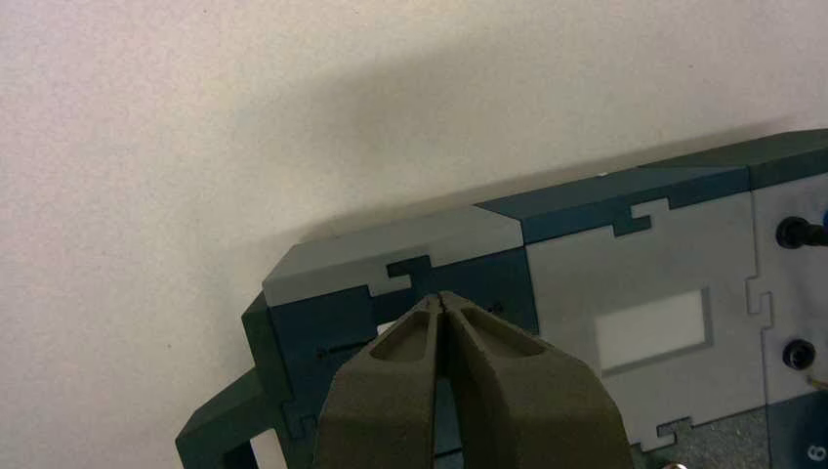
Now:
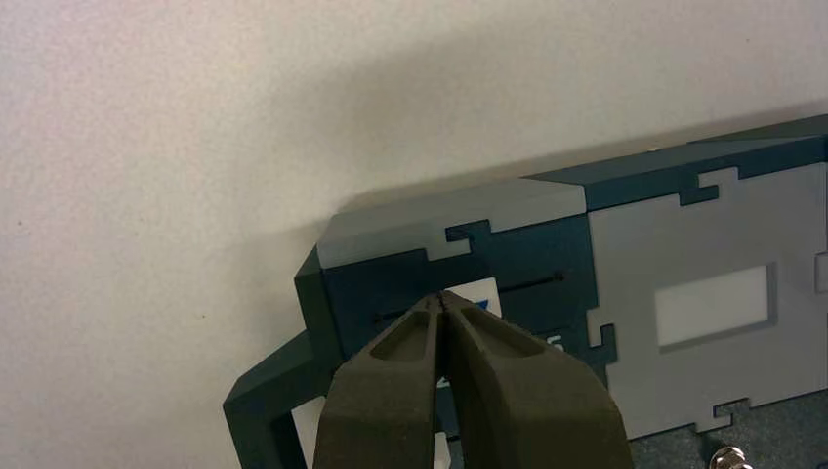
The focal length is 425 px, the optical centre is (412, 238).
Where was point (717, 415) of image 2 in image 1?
[660, 434]
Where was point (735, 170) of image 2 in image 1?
[666, 201]
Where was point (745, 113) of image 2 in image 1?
[693, 136]
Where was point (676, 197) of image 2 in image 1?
[610, 229]
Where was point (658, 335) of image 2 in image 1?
[600, 359]
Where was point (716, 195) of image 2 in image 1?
[648, 226]
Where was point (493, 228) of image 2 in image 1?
[433, 263]
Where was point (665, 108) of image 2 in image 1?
[616, 133]
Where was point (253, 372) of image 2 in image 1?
[208, 406]
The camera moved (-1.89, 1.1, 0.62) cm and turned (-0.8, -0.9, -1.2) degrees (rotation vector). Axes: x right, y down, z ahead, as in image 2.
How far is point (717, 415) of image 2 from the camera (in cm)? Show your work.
In image 1: (660, 434)
Lens distortion: small
Corrected for the turn = (660, 434) rotated by (0.8, 0.9, 1.2) degrees = (663, 434)
Parallax in x = 663 - 717 = -54 px
Pixels from centre = 663 - 412 = 251 px
Depth = (focal length · move right - pixels from centre · move ahead) / parallax = (425 · (-1.89) - 251 · 0.62) / (-54) = (-803.25 - 155.62) / (-54) = -958.87 / (-54) = 17.8 cm
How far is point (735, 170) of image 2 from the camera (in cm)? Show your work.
In image 1: (666, 201)
Lens distortion: small
Corrected for the turn = (666, 201) rotated by (0.8, 0.9, 1.2) degrees = (676, 200)
Parallax in x = 676 - 735 = -59 px
Pixels from centre = 676 - 412 = 264 px
Depth = (focal length · move right - pixels from centre · move ahead) / parallax = (425 · (-1.89) - 264 · 0.62) / (-59) = (-803.25 - 163.68) / (-59) = -966.93 / (-59) = 16.4 cm
